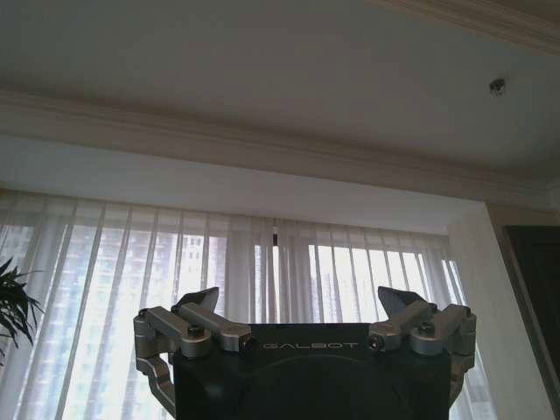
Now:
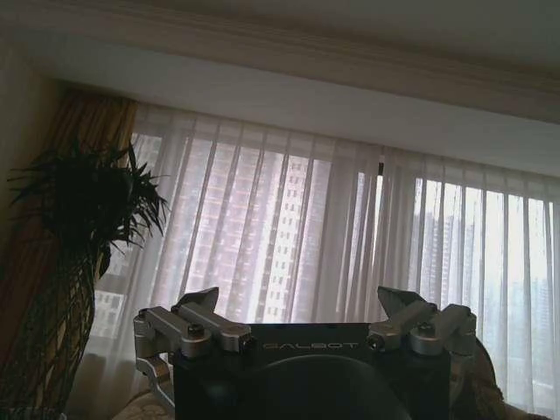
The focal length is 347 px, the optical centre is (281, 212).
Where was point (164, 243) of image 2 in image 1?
[37, 348]
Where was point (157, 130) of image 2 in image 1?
[27, 219]
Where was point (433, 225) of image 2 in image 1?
[329, 285]
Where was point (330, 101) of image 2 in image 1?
[219, 180]
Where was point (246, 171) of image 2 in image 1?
[138, 253]
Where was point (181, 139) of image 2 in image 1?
[59, 226]
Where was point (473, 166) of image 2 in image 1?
[355, 229]
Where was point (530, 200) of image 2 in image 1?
[404, 254]
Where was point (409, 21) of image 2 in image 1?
[281, 110]
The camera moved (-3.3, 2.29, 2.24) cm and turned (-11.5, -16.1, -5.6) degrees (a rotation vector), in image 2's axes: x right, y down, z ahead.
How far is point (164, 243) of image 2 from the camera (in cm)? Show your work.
Match in image 1: (37, 348)
Lens distortion: small
Corrected for the turn = (37, 348) rotated by (11.5, 16.1, 5.6) degrees = (162, 244)
Disparity in x = 162 - 164 = -2 px, too small to triangulate
Depth ≈ 246.8 cm
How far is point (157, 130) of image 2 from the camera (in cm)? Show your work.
Match in image 1: (27, 219)
Lens distortion: small
Corrected for the turn = (27, 219) rotated by (11.5, 16.1, 5.6) degrees = (154, 135)
Disparity in y = 135 - 130 = 5 px, too small to triangulate
Depth ≈ 265.6 cm
